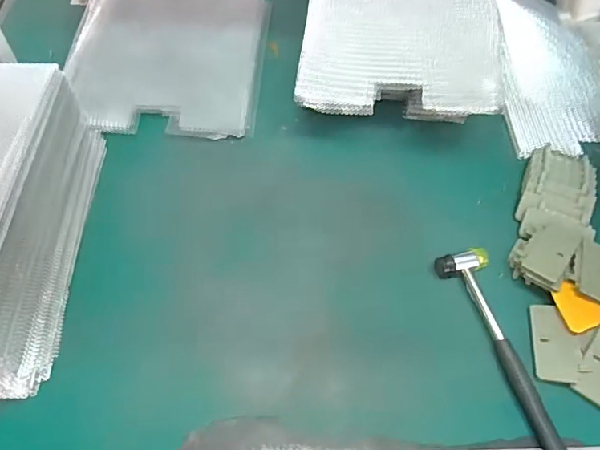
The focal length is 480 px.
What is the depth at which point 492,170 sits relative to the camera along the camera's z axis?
664 millimetres

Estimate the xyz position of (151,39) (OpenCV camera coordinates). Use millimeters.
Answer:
(-241, -301, 771)

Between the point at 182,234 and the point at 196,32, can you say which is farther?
the point at 196,32

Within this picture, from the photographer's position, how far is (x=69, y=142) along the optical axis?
0.578 meters

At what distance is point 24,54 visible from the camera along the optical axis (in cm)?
71.9

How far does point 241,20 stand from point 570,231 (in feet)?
1.965

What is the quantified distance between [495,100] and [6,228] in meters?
0.545

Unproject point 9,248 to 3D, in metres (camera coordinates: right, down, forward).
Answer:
(-0.267, 0.021, 0.445)

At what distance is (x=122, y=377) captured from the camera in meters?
0.525

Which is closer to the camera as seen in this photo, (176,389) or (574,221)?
(176,389)

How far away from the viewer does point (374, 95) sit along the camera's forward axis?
0.605 metres

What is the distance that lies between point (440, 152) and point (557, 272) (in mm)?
228

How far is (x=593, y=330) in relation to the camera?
0.528 m

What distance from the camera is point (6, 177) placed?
0.455 metres

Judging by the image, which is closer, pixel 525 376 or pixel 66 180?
pixel 525 376

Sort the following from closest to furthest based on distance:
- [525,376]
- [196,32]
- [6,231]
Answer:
[6,231] < [525,376] < [196,32]

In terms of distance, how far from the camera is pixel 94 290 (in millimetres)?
542

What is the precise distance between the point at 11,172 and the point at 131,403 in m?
0.266

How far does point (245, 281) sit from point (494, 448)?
0.316 meters

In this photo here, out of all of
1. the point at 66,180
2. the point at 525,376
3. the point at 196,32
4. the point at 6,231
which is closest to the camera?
the point at 6,231

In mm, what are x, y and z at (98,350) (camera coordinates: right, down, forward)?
(-218, 135, 525)

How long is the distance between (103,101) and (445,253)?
1.669ft

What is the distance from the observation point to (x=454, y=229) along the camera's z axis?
61.1 cm
